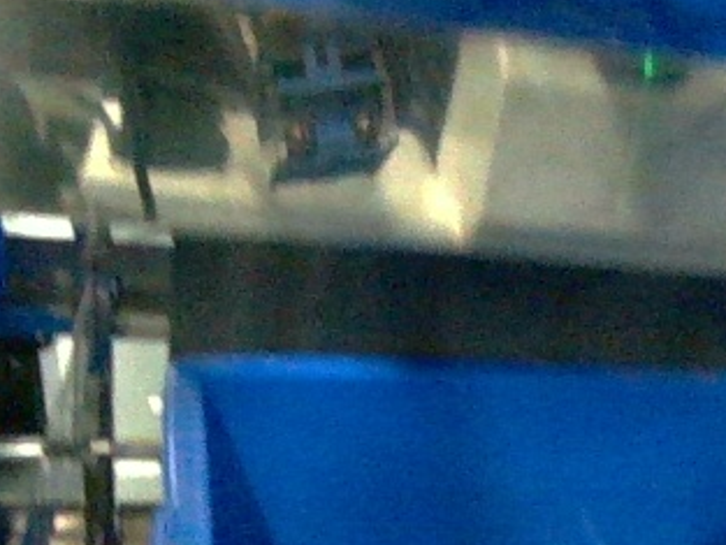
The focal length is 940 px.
### From this vantage point, how far off is the spot at <242, 441>? Use mm.
488 mm

### Depth estimate for the spot at <302, 404>, please. Use mm.
487 mm

### whether the spot at <302, 390> is farther from the viewer than the spot at <189, 483>
yes

### distance from camera to the spot at <372, 332>? Use mm.
499 mm

